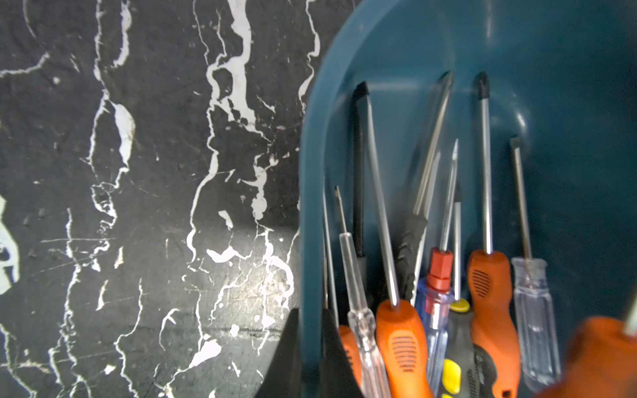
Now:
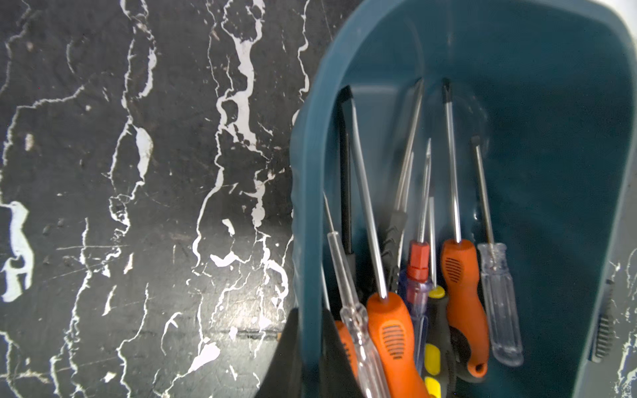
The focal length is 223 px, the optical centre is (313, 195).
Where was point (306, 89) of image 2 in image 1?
[315, 52]
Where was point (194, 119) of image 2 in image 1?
[181, 93]
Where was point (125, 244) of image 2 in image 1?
[113, 237]
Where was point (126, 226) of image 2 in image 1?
[113, 217]
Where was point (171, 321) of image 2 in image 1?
[168, 318]
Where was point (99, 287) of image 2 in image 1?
[90, 281]
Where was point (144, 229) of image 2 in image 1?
[133, 221]
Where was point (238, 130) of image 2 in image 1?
[233, 106]
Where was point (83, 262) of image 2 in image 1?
[70, 255]
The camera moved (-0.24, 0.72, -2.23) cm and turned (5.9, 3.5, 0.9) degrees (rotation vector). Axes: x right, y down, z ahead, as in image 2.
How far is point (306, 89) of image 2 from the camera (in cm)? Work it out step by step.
In image 1: (315, 52)
Lens distortion: small, but non-square pixels can throw off triangulation
Estimated depth ≈ 14.6 cm
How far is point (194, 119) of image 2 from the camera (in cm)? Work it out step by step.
In image 1: (181, 93)
Lens distortion: small, but non-square pixels can throw off triangulation
Estimated depth ≈ 13.4 cm
